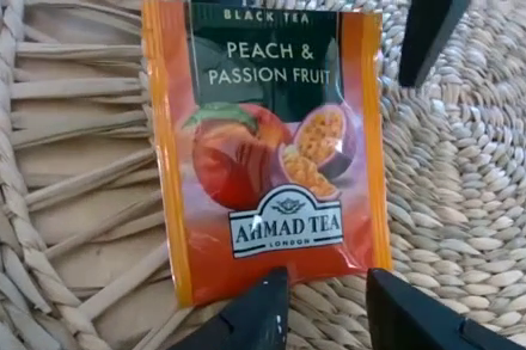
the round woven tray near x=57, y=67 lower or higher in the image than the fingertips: higher
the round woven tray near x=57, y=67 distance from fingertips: 9.7 cm
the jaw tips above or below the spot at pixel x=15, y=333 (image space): above
